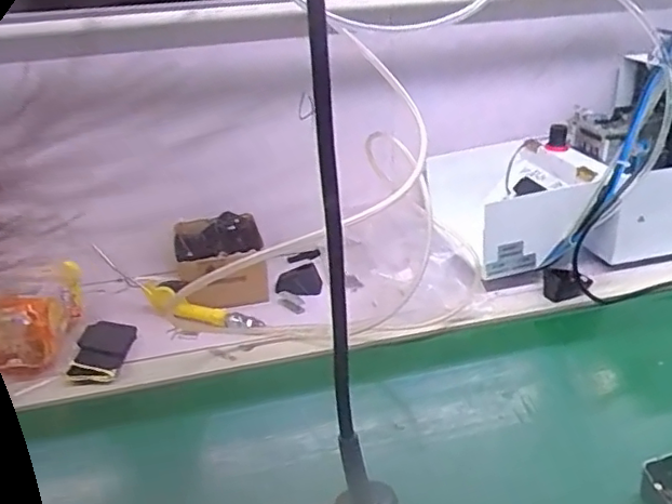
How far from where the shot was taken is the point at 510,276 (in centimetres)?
91.6

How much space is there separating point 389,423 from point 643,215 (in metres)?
0.518

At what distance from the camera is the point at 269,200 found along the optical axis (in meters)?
1.063

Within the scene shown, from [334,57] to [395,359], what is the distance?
0.439 metres

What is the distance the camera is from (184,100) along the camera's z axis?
0.946 m

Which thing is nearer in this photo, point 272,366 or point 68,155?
point 272,366

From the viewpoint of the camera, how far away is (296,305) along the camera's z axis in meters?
0.909

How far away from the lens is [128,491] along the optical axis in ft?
2.404

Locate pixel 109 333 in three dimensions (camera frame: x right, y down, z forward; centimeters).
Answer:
(-29.3, 10.6, 82.1)

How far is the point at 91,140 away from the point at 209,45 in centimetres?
24.8

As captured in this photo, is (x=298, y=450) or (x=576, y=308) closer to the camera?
(x=298, y=450)

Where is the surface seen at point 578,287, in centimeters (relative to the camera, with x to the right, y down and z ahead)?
(34.3, 5.0, 89.8)

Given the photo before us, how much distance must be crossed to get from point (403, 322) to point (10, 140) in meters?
0.655

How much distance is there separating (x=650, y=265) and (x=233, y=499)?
69.3cm

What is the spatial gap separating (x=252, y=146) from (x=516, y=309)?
0.467 meters

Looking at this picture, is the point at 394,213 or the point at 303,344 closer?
the point at 303,344

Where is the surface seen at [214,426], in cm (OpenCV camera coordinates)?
(-14.0, 20.1, 73.1)

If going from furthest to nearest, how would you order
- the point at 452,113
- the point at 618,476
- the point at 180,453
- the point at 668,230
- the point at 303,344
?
the point at 452,113, the point at 668,230, the point at 303,344, the point at 180,453, the point at 618,476

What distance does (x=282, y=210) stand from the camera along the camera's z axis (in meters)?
1.083

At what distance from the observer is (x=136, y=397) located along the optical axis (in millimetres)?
748

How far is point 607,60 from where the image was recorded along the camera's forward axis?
3.415 feet

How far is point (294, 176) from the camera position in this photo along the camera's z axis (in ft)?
3.391

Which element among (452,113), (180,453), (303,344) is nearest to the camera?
(180,453)
